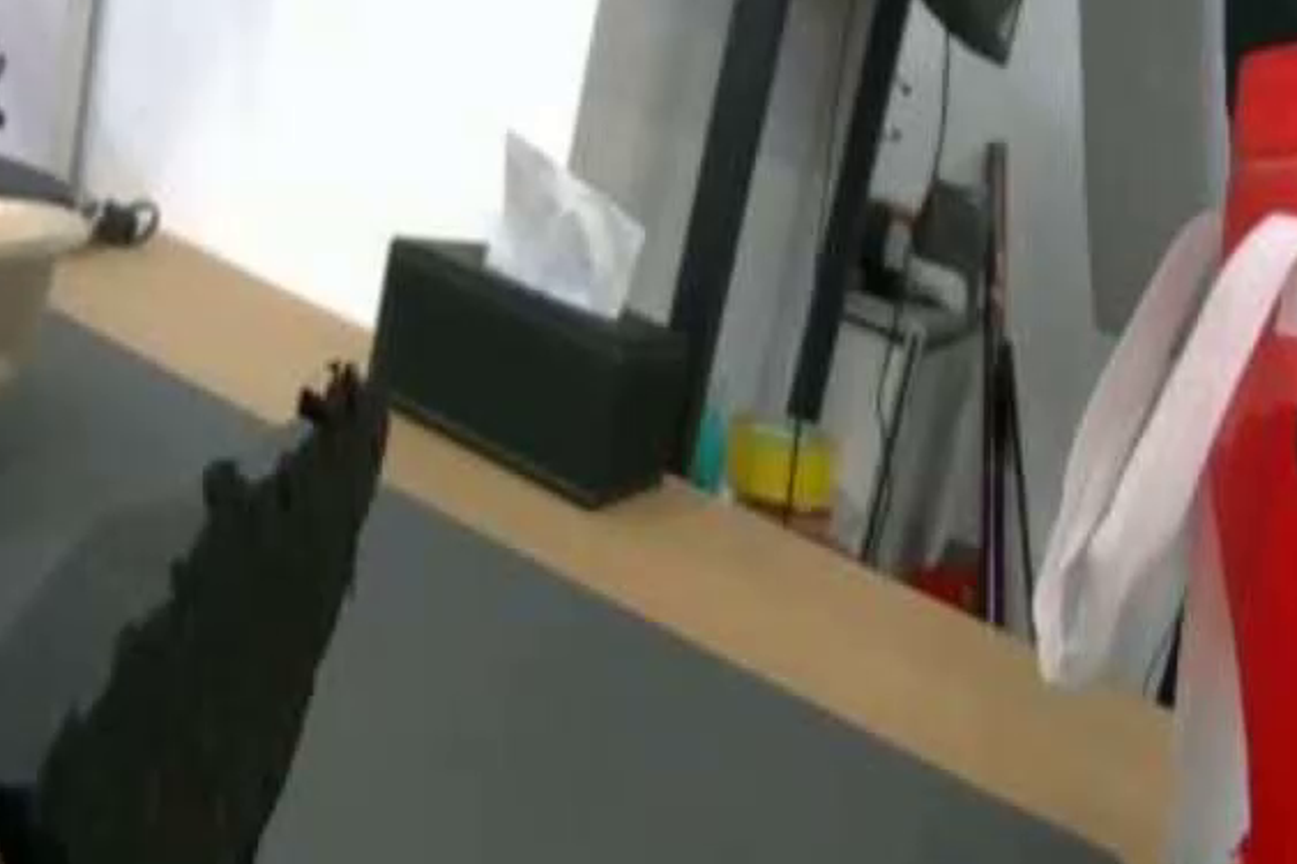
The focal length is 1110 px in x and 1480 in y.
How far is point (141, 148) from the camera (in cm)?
111.3
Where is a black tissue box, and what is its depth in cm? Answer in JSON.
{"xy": [544, 388], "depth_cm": 78.7}
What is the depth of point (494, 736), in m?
0.481
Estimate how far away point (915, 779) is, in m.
0.578
